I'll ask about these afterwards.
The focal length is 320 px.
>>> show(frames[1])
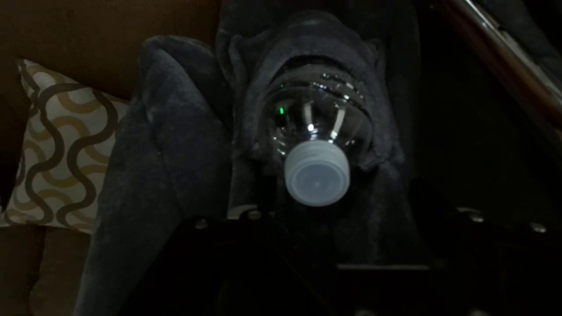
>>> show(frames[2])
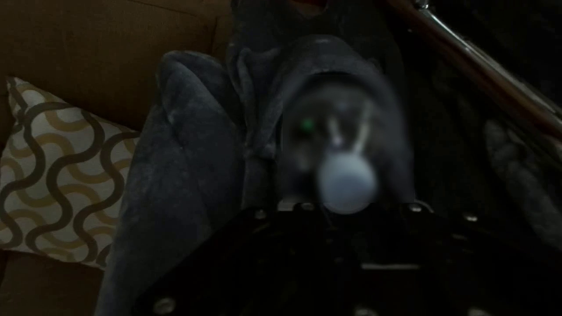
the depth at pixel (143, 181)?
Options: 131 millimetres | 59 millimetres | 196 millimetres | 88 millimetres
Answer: 196 millimetres
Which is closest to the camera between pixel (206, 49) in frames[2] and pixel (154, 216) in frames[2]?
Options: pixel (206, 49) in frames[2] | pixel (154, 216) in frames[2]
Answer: pixel (154, 216) in frames[2]
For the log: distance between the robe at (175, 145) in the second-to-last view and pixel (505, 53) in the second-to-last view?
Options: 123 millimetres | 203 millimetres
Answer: 203 millimetres
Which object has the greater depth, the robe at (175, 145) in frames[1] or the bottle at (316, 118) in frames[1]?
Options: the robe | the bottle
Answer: the robe
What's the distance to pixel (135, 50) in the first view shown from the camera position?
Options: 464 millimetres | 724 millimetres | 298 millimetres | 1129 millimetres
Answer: 724 millimetres
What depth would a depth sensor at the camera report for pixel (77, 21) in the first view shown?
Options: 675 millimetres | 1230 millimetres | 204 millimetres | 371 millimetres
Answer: 675 millimetres
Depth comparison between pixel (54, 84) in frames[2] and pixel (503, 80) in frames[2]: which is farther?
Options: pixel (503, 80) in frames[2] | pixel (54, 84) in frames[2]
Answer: pixel (54, 84) in frames[2]
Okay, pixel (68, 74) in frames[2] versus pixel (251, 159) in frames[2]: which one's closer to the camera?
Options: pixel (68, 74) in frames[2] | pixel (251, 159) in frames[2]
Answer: pixel (251, 159) in frames[2]
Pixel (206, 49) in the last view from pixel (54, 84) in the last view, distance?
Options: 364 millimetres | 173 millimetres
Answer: 364 millimetres
